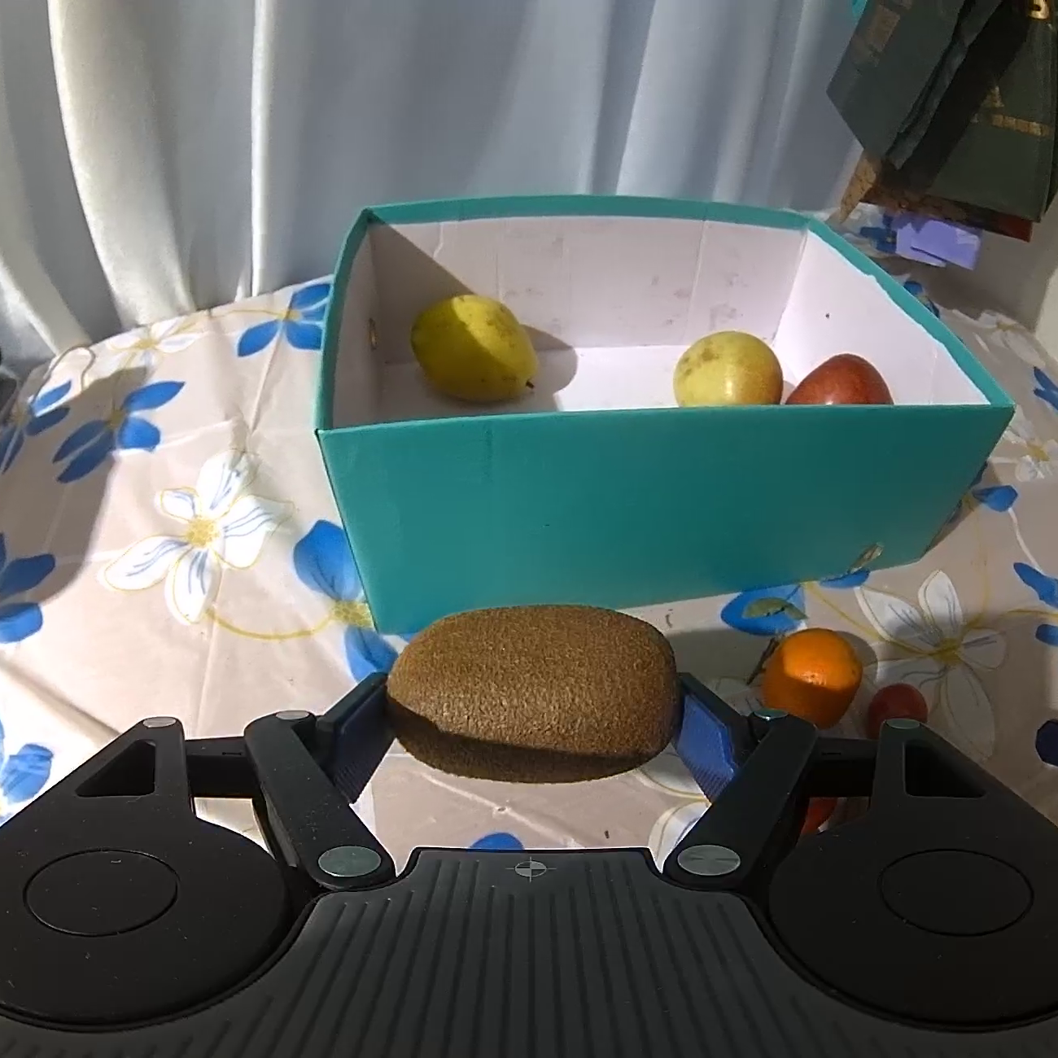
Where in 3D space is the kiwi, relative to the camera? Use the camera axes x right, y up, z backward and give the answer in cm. (-0.2, -3.2, -12.3)
